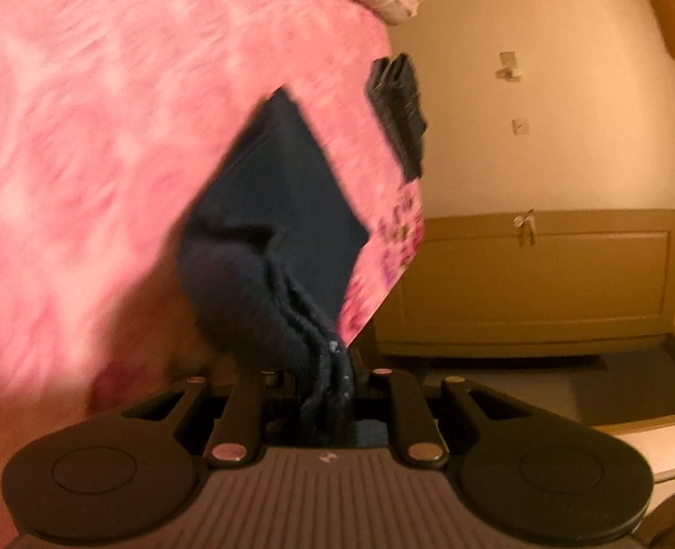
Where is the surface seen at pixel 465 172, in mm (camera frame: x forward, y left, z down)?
(1712, -720, -569)

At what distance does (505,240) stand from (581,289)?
553mm

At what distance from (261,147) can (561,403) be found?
3154mm

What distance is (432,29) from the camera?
57.54 inches

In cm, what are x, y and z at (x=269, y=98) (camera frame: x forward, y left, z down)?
(39.0, 8.9, -23.3)

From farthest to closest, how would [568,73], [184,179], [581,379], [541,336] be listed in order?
[581,379], [541,336], [568,73], [184,179]

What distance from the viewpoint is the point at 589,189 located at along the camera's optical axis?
1.42m

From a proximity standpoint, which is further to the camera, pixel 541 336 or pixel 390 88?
pixel 541 336

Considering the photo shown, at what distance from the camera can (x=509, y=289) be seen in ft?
5.56

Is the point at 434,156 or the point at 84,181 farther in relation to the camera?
the point at 434,156

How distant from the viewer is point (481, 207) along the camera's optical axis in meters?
1.73

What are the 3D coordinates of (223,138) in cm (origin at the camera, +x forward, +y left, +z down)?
(32.2, 12.1, -14.6)

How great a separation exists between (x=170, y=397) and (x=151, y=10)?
13.89 inches

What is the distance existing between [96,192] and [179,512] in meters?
0.24

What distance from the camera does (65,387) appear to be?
16.2 cm

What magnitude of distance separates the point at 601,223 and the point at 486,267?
738mm

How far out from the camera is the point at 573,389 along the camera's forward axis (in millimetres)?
2401

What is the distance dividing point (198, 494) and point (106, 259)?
22.2cm

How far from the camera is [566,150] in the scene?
141.2cm

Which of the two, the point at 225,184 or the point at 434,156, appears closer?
the point at 225,184

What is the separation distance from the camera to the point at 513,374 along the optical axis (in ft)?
9.49

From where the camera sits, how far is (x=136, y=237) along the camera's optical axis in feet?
0.76

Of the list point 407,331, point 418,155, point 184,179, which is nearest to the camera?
point 184,179
